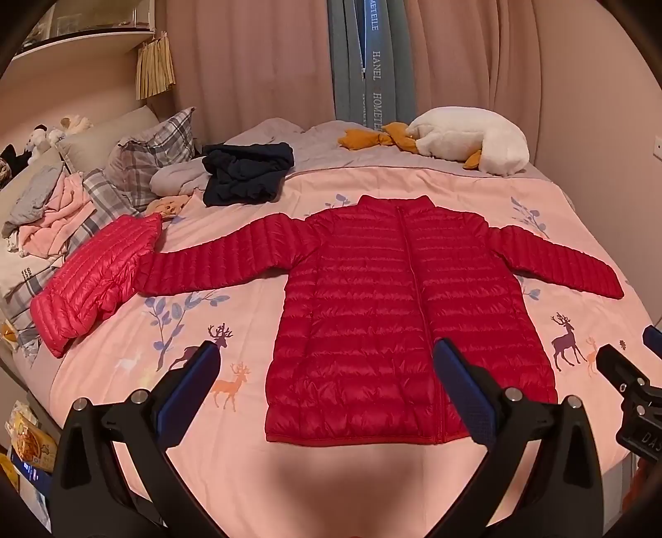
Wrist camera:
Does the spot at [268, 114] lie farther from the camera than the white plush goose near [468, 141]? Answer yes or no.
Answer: Yes.
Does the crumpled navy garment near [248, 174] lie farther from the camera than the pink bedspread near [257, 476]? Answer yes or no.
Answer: Yes.
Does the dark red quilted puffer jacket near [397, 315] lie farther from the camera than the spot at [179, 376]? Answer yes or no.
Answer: Yes.
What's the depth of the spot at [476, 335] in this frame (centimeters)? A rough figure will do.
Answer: Approximately 31 cm.
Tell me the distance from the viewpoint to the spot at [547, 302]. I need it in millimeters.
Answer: Approximately 356 mm.
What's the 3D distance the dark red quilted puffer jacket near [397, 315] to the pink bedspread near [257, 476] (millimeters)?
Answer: Approximately 285 mm.
